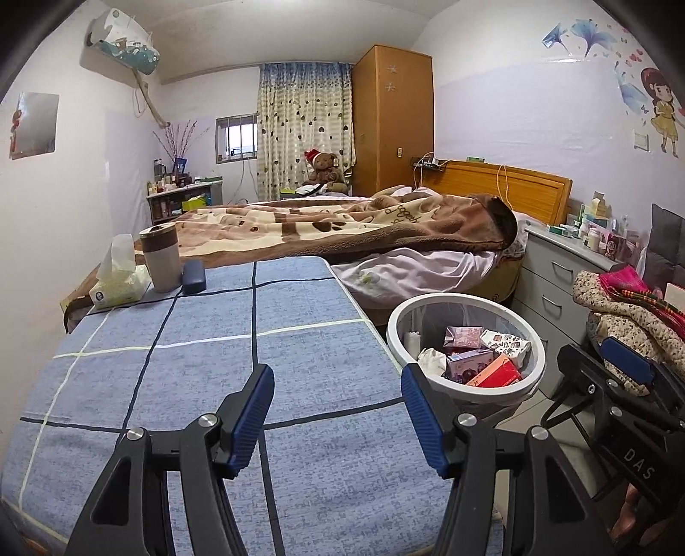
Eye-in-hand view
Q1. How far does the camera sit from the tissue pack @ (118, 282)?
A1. About 40 centimeters

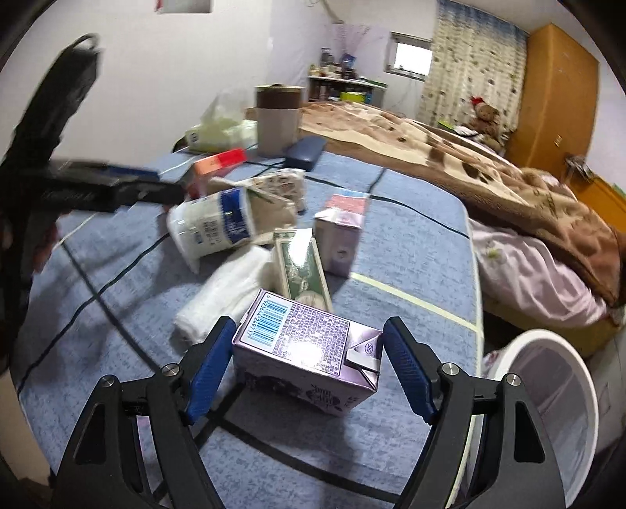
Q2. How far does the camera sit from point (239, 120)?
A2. About 40 centimeters

